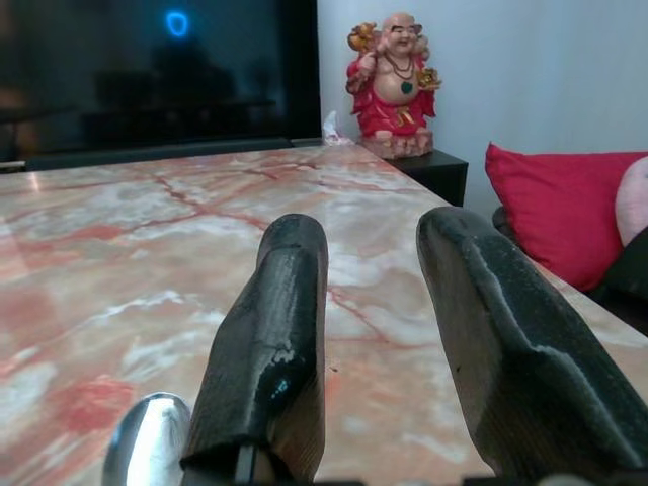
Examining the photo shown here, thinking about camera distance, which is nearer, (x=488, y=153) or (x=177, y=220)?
(x=177, y=220)

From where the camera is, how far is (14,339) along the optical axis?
29.8 centimetres

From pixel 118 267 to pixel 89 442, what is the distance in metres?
0.212

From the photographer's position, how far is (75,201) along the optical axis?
591 mm

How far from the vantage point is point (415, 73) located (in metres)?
1.356

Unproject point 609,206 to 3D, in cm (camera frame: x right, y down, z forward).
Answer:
(58.8, -7.9, 82.8)

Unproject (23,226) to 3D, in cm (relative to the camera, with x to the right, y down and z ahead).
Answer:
(-38.0, -2.3, 51.1)

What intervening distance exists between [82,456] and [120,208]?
1.355 ft

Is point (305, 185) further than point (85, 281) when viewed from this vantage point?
Yes

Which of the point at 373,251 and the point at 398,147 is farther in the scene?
the point at 398,147

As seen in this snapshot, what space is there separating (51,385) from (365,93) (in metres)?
1.308

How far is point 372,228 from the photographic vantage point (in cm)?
44.1

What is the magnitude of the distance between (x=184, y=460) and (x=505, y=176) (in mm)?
969

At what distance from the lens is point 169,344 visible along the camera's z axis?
282mm

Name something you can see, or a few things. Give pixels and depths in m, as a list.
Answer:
- red statue [393,86]: 1.343 m

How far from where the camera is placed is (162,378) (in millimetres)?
253

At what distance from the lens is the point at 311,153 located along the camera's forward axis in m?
0.792

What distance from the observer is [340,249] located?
1.307 ft
